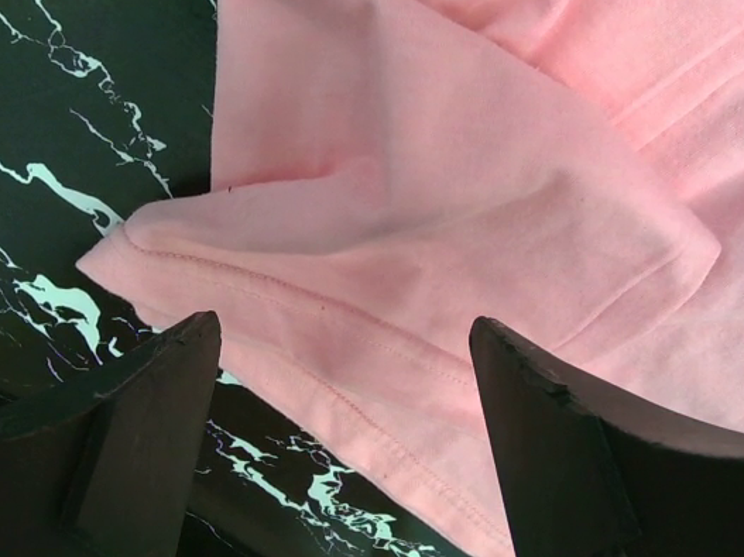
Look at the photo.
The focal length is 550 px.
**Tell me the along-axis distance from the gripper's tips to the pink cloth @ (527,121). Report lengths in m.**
0.019

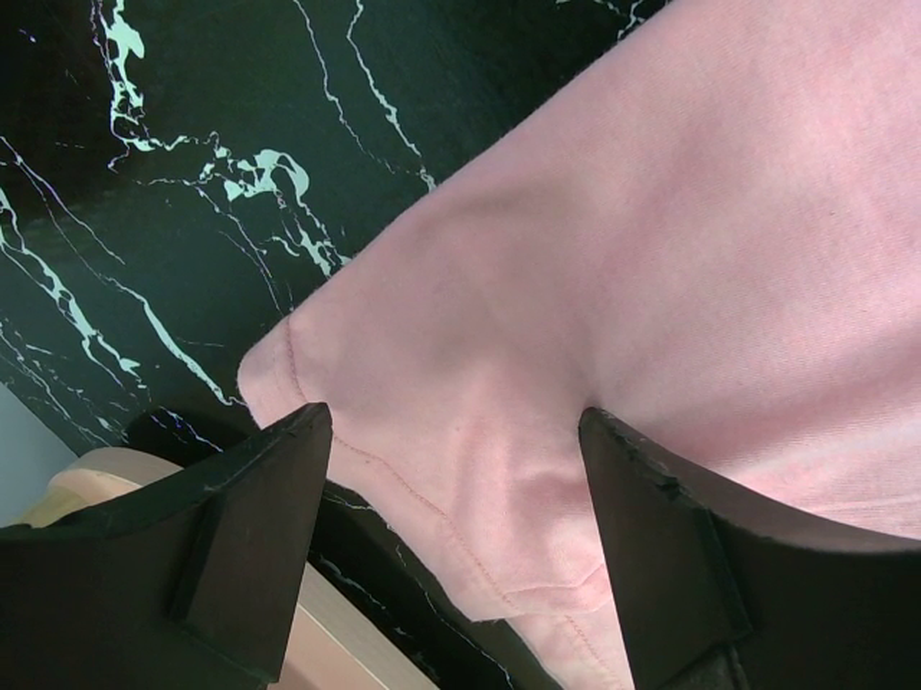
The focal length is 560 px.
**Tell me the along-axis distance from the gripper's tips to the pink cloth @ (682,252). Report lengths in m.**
0.006

